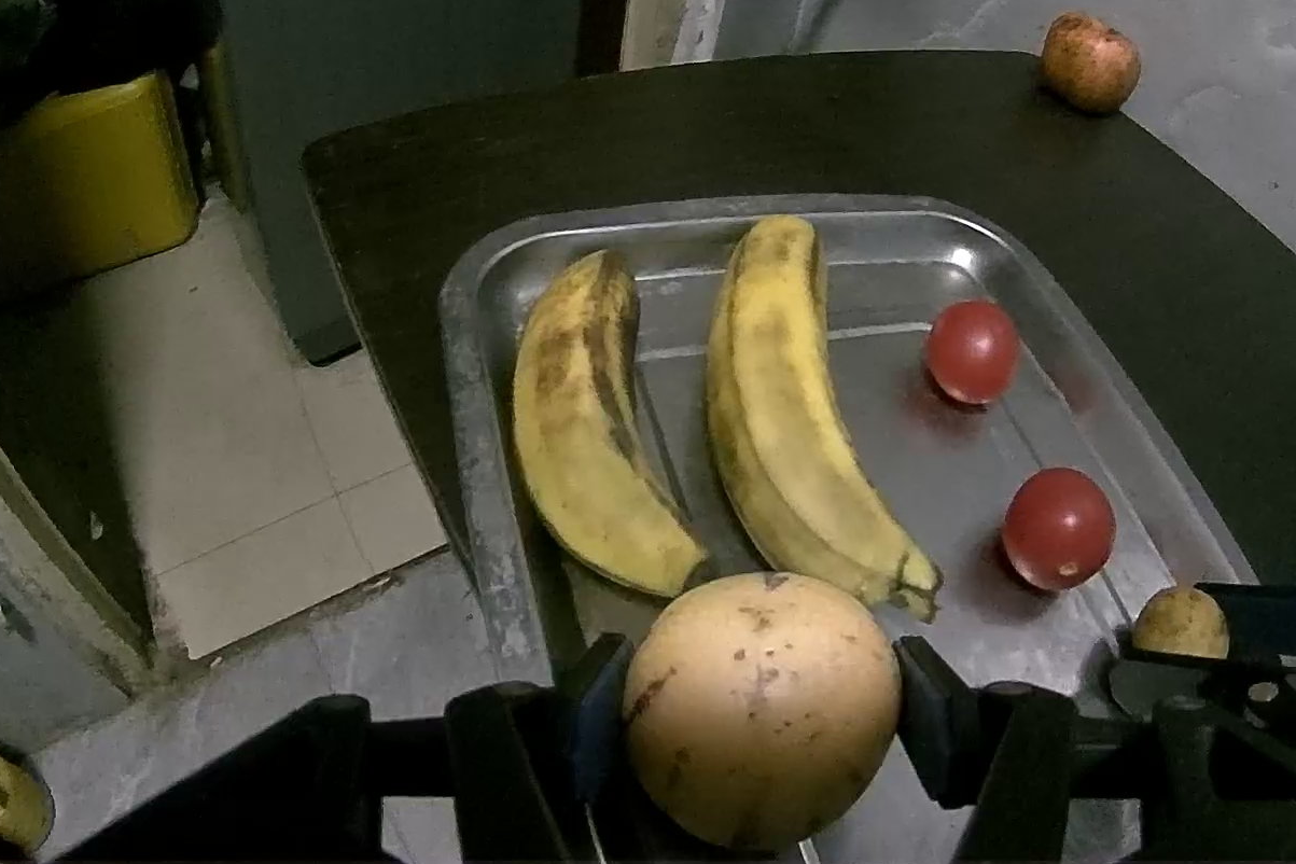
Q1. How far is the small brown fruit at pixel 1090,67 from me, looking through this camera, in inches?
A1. 16.0 in

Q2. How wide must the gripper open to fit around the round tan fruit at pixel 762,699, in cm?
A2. 4.6 cm

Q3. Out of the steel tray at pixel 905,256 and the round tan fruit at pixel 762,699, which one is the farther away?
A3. the steel tray

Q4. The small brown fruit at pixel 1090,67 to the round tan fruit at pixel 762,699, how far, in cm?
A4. 43.8 cm

